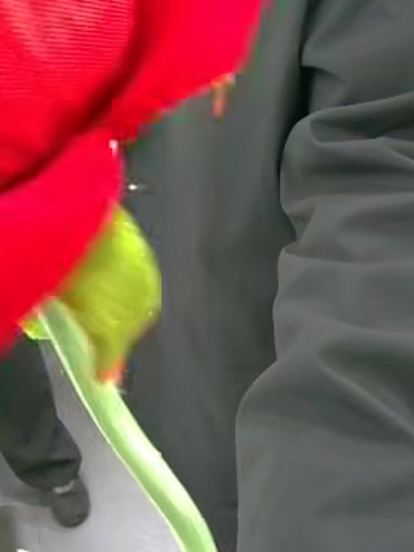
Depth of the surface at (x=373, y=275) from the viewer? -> 11.9 inches
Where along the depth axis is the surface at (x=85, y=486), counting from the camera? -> 70.6 inches
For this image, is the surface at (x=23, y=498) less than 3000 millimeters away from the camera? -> yes
